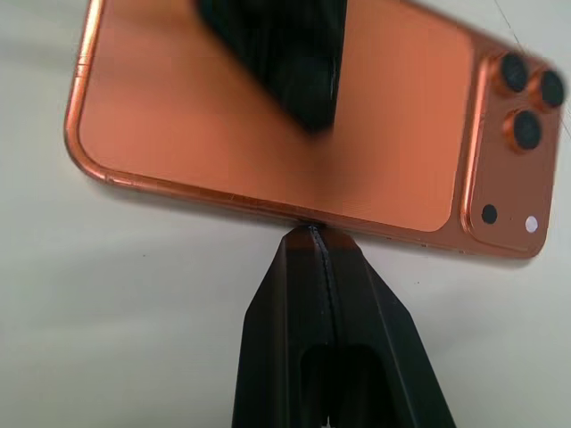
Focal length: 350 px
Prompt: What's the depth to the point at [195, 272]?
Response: 90 millimetres

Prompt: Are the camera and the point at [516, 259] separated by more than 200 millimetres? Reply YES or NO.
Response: NO

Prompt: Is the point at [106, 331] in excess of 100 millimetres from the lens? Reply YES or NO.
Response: NO

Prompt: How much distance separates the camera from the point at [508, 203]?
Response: 119 millimetres

